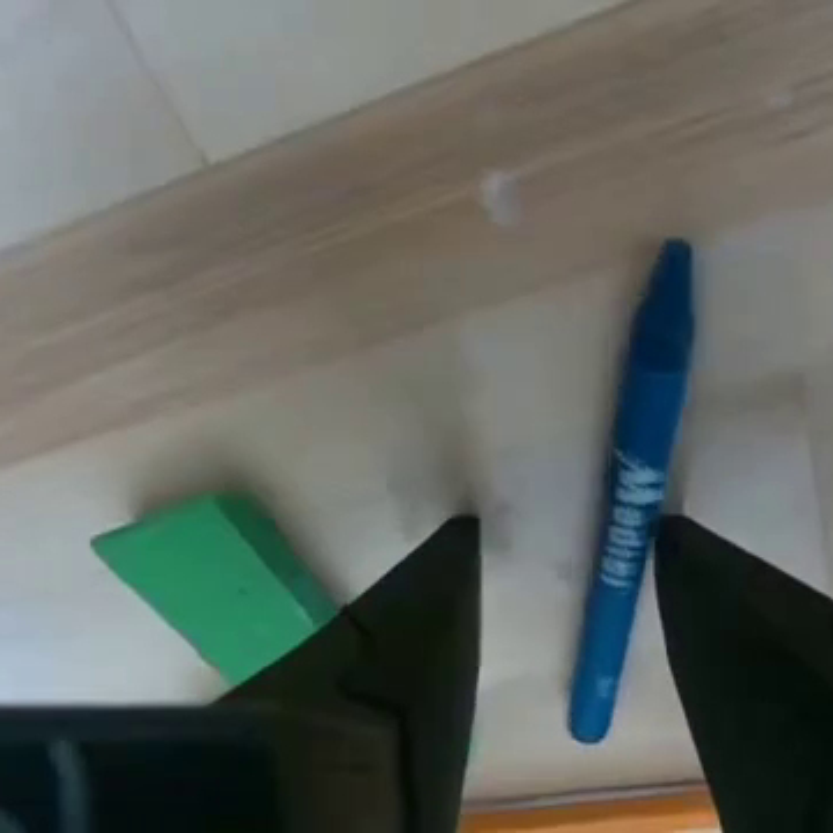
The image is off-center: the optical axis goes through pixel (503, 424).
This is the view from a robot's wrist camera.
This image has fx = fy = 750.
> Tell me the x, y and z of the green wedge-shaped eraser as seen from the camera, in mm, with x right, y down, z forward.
(-41, 24, 109)
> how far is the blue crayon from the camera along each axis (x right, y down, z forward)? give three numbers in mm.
(18, 14, 103)
